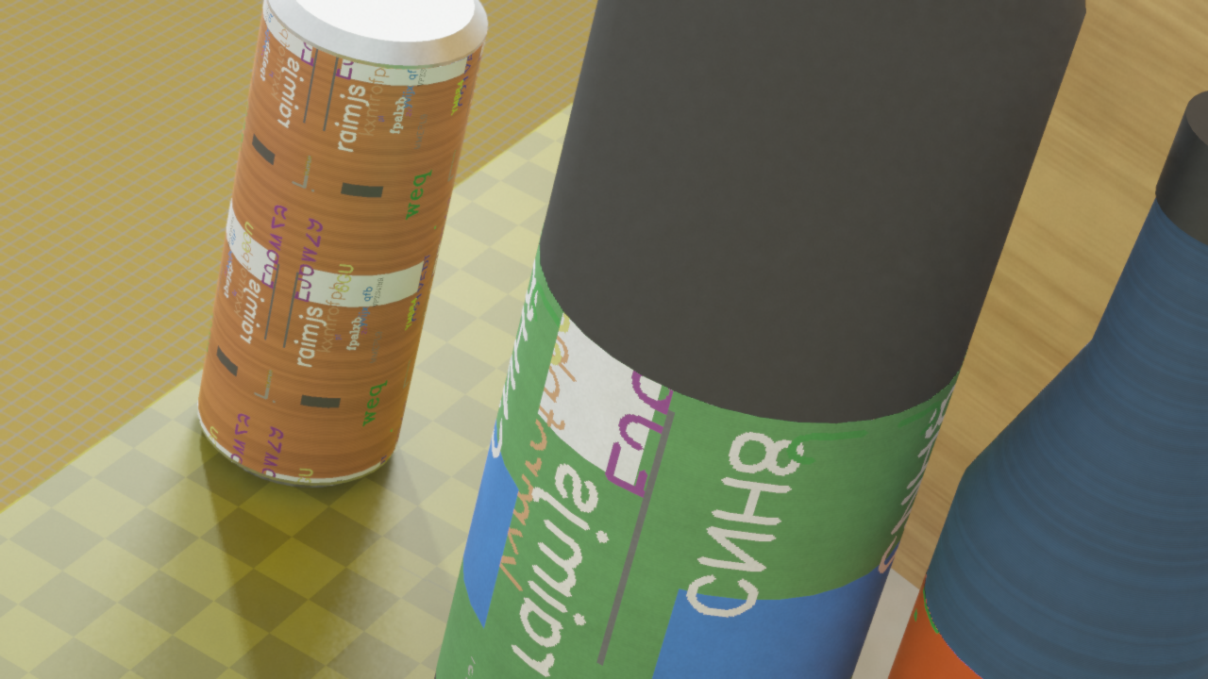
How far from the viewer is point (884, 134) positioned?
50.8 cm

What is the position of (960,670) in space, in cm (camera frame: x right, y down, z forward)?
(6.9, 6.4, 56.2)

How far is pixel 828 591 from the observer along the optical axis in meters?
0.578

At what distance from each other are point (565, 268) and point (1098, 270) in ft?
0.607

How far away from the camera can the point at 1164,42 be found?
65.9 centimetres

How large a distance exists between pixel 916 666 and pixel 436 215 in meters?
0.192

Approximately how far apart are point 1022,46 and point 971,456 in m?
0.242

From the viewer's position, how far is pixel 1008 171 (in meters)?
0.529

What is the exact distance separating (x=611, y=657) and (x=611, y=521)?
33 millimetres

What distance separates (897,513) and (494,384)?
0.773 feet

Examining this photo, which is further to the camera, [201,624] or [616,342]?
[201,624]

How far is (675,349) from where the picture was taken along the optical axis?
1.770ft

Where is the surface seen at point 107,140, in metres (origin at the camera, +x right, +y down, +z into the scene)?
(-0.424, -0.170, 2.479)

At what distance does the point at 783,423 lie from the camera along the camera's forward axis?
544 millimetres

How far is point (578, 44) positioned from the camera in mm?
2785

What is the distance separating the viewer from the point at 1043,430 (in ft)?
1.791

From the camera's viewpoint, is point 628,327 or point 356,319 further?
point 356,319

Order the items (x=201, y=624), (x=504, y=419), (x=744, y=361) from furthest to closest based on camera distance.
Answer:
(x=201, y=624)
(x=504, y=419)
(x=744, y=361)

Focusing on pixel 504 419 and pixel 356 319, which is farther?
pixel 356 319

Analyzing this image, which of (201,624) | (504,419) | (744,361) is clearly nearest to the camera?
(744,361)

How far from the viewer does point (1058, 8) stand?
20.38 inches

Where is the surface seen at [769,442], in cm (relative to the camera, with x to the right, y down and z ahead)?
(3.1, 1.9, 54.7)

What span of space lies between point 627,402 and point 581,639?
59 millimetres
